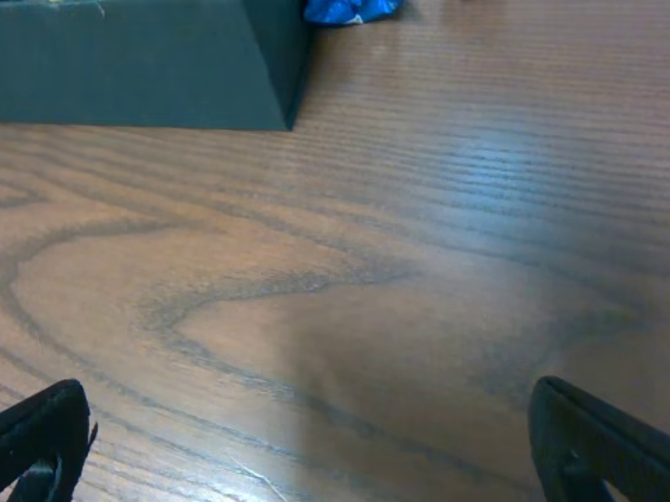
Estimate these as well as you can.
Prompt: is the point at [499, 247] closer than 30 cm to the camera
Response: Yes

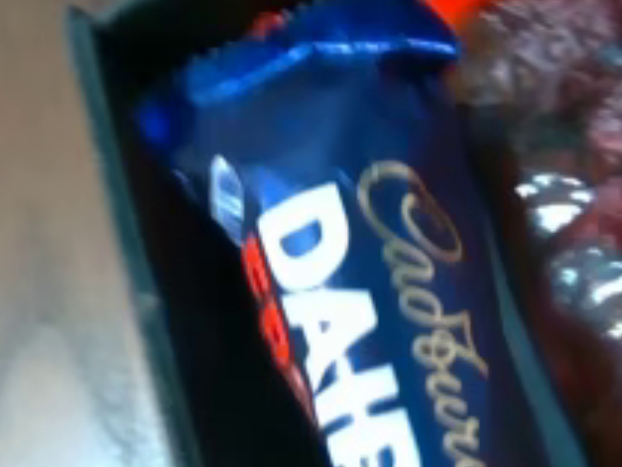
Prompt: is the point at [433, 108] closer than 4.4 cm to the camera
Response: No

